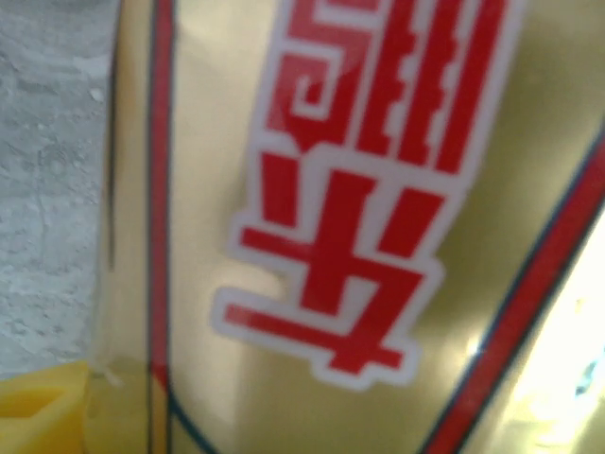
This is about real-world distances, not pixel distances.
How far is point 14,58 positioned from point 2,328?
64mm

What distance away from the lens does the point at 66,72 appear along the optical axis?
8.2 centimetres

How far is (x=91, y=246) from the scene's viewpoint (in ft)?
0.29

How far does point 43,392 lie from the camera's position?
0.233ft

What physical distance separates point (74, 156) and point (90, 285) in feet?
0.10

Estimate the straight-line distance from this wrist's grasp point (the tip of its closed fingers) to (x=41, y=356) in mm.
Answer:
68

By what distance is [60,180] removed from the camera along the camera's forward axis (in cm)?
8.6

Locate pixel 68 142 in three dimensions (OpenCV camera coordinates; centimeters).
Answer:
(-5.5, -2.0, 8.5)

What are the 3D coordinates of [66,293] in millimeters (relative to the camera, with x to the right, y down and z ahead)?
(-59, 16, 90)

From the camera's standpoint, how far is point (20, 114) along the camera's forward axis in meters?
0.08

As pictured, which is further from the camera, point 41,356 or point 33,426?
point 41,356

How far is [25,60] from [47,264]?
0.05 metres

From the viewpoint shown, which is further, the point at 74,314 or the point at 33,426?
the point at 74,314

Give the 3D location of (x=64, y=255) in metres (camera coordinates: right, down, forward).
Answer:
(-0.058, 0.007, 0.089)

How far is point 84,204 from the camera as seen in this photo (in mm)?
87

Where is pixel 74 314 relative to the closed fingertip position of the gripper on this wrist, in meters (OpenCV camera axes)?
(-0.059, -0.014, -0.002)

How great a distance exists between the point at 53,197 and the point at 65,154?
1.1cm

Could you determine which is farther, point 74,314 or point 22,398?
point 74,314

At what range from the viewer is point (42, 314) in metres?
0.09

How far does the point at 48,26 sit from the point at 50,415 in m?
0.08

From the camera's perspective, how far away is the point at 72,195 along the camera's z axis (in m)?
0.09

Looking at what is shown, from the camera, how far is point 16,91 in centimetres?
8.3

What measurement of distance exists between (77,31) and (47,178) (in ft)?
0.11
